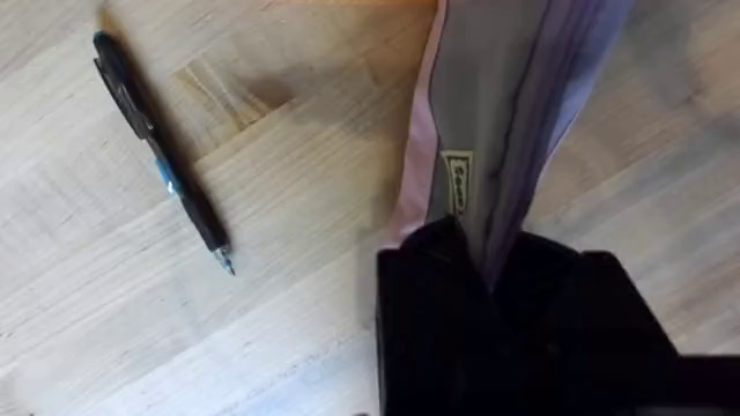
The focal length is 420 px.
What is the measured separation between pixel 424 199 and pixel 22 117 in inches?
9.02

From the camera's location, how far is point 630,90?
245 millimetres

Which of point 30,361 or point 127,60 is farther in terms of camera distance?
point 30,361

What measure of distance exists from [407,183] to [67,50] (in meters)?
0.201

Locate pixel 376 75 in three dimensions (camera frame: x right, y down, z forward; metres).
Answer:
(0.005, -0.077, 0.239)

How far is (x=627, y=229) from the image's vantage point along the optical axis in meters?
0.260

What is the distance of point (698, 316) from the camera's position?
27.2 centimetres

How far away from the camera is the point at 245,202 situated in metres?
0.248

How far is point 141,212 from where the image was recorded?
0.811 ft

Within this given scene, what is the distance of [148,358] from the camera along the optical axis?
0.863ft

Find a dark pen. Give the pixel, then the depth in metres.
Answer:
(162, 168), 0.236 metres

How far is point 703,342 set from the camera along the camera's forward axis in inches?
10.85

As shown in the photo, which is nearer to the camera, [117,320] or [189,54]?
[189,54]

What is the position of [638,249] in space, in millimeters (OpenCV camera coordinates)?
(169, 23, 262)

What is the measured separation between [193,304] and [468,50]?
0.701 ft

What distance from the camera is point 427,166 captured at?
0.230 metres
